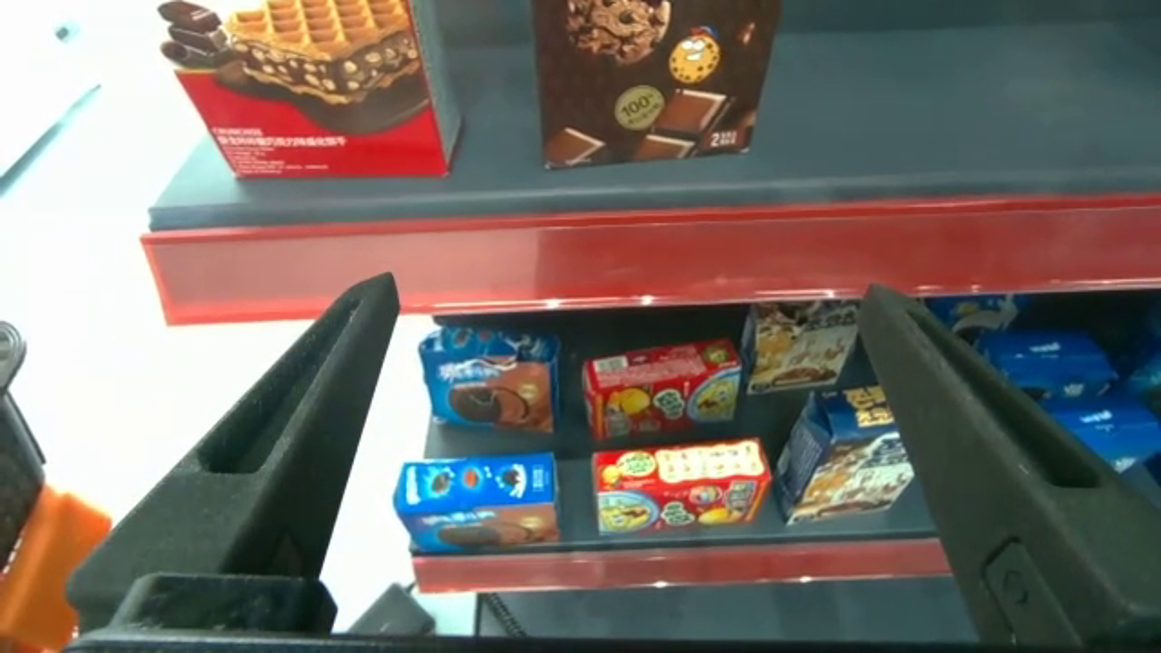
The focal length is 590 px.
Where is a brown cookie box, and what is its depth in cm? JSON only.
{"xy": [657, 73], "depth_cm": 21.6}
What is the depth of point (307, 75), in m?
0.206
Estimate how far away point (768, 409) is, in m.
0.590
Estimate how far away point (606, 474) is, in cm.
46.2
